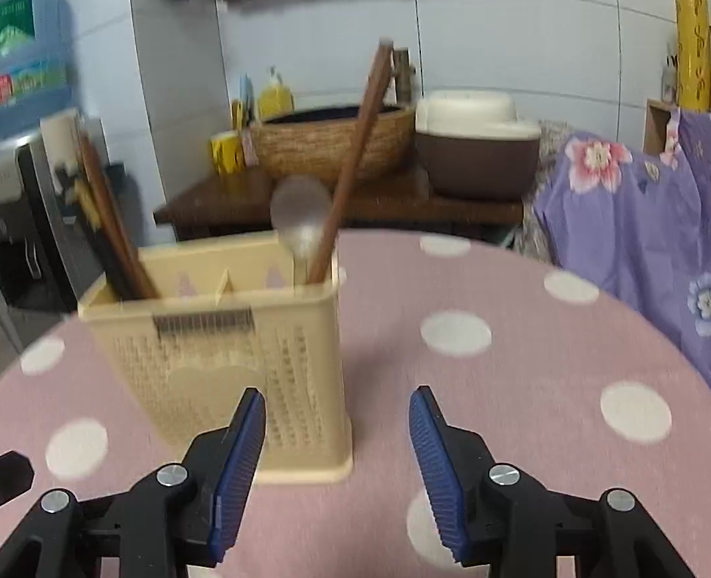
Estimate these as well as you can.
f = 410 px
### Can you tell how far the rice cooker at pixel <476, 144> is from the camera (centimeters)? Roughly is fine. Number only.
62

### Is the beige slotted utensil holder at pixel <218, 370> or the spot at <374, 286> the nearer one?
beige slotted utensil holder at pixel <218, 370>

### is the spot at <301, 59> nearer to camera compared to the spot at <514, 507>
No

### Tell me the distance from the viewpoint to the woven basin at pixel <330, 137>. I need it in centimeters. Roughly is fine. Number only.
73

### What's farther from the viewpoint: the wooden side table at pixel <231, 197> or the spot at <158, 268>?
wooden side table at pixel <231, 197>

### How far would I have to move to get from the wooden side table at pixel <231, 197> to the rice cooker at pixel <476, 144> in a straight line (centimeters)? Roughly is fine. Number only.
53

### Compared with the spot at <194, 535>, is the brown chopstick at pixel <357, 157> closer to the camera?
No

